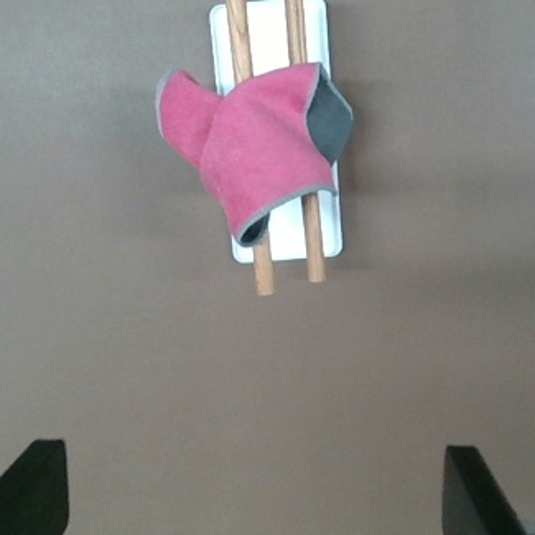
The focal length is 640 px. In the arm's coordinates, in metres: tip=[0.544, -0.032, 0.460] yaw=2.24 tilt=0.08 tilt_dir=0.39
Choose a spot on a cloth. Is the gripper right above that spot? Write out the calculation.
Cloth: at (265, 142)
Going straight down, the gripper lands at: (297, 228)
Error right in the image ≈ -0.016 m
Error up in the image ≈ 0.083 m
Image right, in the arm's axes = (cos(yaw), sin(yaw)) = (cos(2.24), sin(2.24)) = (-0.620, 0.784)
Image up, in the arm's axes = (-sin(yaw), cos(yaw)) = (-0.784, -0.620)
Move = error right × image right + error up × image up = -0.016 × (-0.620, 0.784) + 0.083 × (-0.784, -0.620) = (-0.055, -0.064) m
New position = tip + move = (0.544, -0.032) + (-0.055, -0.064) = (0.489, -0.096) m
Distance to move = √((-0.055)² + (-0.064)²) = 0.084 m
Lined up (within 0.02 m)? 0.084 ≥ 0.02, so no
